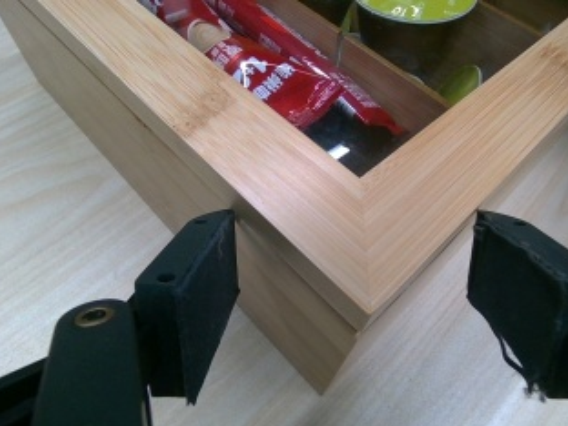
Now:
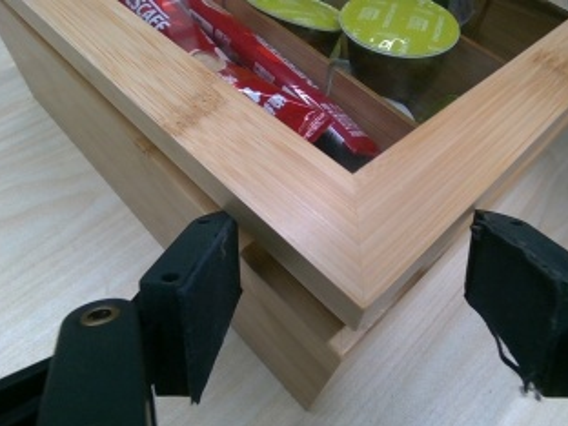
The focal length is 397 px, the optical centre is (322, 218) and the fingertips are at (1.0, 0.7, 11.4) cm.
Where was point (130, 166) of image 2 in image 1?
[136, 148]
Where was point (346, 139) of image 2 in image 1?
[358, 110]
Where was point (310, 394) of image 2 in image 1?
[325, 378]
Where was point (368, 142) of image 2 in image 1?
[382, 114]
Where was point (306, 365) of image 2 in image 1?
[321, 348]
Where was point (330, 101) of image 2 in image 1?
[340, 71]
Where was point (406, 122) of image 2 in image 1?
[423, 92]
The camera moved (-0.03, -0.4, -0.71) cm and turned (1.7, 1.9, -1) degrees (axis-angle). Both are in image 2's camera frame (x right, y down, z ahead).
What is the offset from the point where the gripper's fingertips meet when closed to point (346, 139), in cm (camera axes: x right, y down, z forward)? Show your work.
In image 1: (358, 110)
Lens distortion: small
With the camera's turn undone = (358, 110) rotated by (-1.7, -1.9, 1) degrees = (346, 123)
Disparity in y = 123 - 139 = -16 px
Pixels from centre = 123 - 218 = -95 px
Depth = (focal length * move down - pixels from centre * move ahead) / disparity = (397 * (-0.4) - (-95) * (-0.71)) / (-16) = (-158.8 - 67.45) / (-16) = -226.25 / (-16) = 14.1 cm
Right of the camera = (x - centre x) * depth / focal length = (346 - 322) * 14.1 / 397 = 0.9 cm
Down from the camera = (y - centre y) * depth / focal length = (139 - 218) * 14.1 / 397 = -2.8 cm
From the fingertips = (right, down, depth) - fingertips = (0.9, -2.8, 14.1) - (1.0, 0.7, 11.4) = (-0.1, -3.5, 2.7) cm
If I closed now, would that point be between the fingertips? no
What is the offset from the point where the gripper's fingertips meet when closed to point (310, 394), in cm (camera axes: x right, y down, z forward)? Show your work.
In image 1: (325, 378)
Lens distortion: small
With the camera's turn undone = (325, 378) rotated by (-1.7, -1.9, 1) degrees = (309, 392)
Disparity in y = 392 - 394 = -2 px, too small to triangulate
Depth by eye ~ 13.3 cm
Right of the camera = (x - centre x) * depth / focal length = (310 - 322) * 13.3 / 397 = -0.4 cm
Down from the camera = (y - centre y) * depth / focal length = (394 - 218) * 13.3 / 397 = 5.9 cm
From the fingertips = (right, down, depth) - fingertips = (-0.4, 5.9, 13.3) - (1.0, 0.7, 11.4) = (-1.4, 5.2, 1.9) cm
If I closed now, would that point be between the fingertips? no
